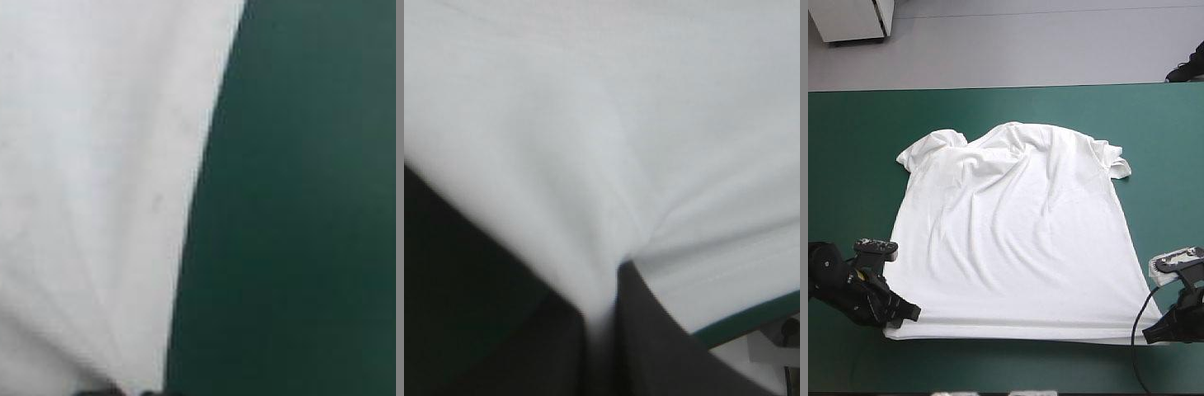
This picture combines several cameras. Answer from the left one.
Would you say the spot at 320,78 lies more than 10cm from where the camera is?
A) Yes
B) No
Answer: A
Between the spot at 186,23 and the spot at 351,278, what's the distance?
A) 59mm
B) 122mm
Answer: A
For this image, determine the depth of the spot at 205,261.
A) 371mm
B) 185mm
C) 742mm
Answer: B
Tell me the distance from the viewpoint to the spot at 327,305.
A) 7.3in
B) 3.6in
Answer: A
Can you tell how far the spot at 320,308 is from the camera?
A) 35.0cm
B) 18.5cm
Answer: B
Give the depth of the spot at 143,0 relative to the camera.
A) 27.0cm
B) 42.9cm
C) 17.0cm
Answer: C
